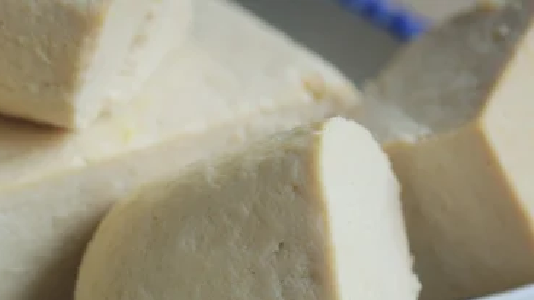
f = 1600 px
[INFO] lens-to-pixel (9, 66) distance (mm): 181
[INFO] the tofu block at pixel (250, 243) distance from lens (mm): 175
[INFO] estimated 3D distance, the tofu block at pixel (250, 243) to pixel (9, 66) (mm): 34
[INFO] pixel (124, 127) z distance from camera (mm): 194
